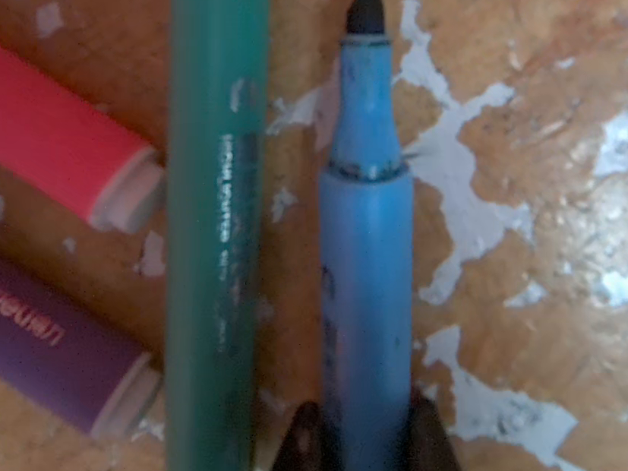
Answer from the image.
From the look of it, the point at 490,56 is 7.7 centimeters from the camera.
Measured from the camera, the point at 477,329 is 9.4 centimeters away.
The depth at the blue pen seen at 367,266 is 7.8 centimeters.
In this image, the depth of the point at 307,76 is roughly 8.4 centimeters.
In camera coordinates, the point at 396,436 has a depth of 9.1 centimeters.
The depth of the point at 604,267 is 8.5 centimeters.
The point at 4,231 has a depth from the camera of 10.9 centimeters.
The picture puts the point at 282,279 at a depth of 9.9 centimeters.
